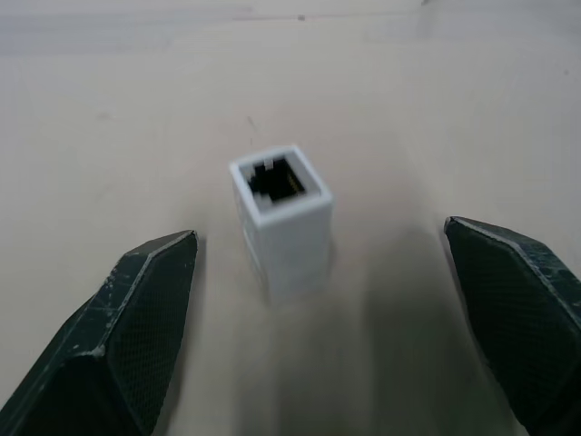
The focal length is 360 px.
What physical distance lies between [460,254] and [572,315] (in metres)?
0.03

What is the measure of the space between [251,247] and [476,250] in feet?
0.18

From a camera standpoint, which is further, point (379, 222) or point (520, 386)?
point (379, 222)

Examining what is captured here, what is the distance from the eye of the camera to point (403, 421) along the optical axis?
0.07 metres

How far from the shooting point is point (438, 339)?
8.6cm

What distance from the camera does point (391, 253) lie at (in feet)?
0.33

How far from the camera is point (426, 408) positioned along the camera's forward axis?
0.08 meters

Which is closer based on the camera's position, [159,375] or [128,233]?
[159,375]

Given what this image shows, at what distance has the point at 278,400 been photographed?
0.08 m

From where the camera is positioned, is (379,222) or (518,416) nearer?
(518,416)

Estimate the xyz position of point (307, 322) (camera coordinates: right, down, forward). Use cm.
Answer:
(0.4, 2.6, 8.9)

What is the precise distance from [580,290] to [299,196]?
0.06 meters

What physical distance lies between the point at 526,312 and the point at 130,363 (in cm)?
7.1

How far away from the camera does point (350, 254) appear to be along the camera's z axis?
0.329 feet

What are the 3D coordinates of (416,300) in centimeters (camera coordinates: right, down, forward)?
(3.2, 2.1, 9.2)

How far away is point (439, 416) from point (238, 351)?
1.83 inches

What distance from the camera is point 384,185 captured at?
0.12 m

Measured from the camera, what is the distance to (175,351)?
7.6 centimetres

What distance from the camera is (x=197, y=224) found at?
4.23 inches

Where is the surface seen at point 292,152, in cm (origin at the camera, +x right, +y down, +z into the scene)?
(0.1, -1.8, 9.7)
